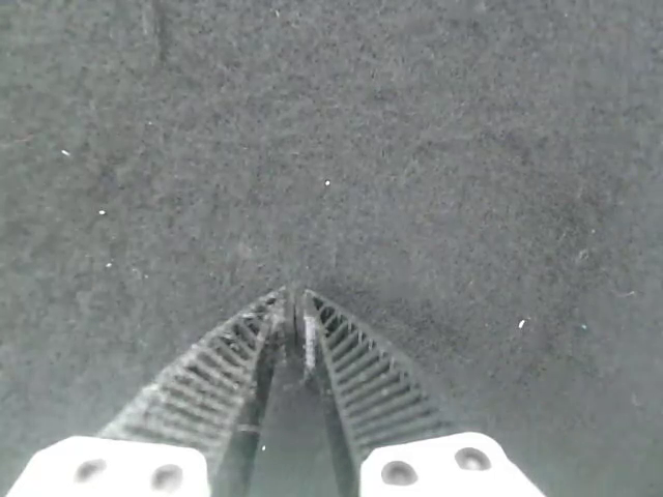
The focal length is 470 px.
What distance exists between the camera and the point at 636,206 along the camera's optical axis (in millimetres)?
158

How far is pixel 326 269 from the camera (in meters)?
0.141

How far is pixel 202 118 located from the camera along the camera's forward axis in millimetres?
137

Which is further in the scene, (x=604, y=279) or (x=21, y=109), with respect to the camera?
(x=604, y=279)

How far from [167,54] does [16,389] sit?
0.101 m

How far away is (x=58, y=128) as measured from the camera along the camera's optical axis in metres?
0.132

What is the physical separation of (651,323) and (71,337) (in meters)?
0.179

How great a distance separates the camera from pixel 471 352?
5.78 inches

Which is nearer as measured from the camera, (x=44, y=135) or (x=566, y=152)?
(x=44, y=135)

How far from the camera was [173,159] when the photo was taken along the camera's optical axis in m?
0.135

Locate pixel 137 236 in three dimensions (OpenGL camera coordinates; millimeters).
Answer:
(-53, 1, -133)

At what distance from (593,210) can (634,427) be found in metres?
0.072

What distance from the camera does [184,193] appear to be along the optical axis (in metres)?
0.135

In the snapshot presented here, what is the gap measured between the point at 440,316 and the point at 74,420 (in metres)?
0.108

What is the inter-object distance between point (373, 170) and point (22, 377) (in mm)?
114

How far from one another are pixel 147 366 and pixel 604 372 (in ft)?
0.464

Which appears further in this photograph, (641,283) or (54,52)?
(641,283)

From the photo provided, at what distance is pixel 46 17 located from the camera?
0.433 ft

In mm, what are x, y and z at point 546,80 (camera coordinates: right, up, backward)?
(72, 53, -155)

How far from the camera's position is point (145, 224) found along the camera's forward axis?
0.134 metres

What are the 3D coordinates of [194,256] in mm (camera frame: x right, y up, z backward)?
(-37, -4, -134)
